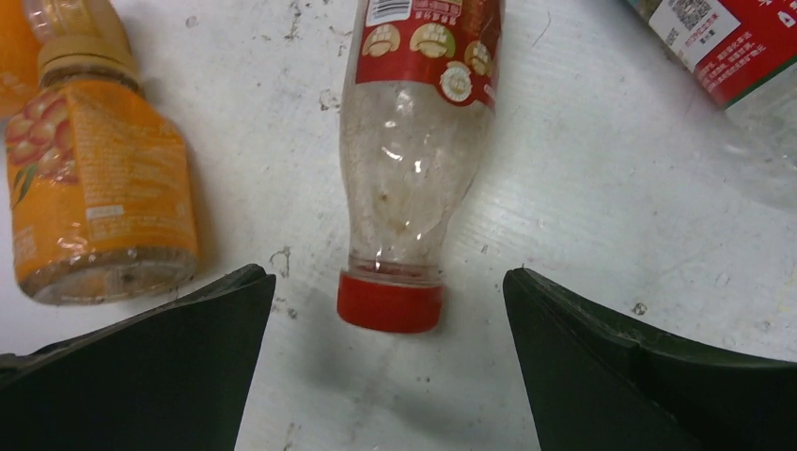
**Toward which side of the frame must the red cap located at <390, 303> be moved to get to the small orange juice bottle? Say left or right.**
Left

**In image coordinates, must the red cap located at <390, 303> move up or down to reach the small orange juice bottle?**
Up

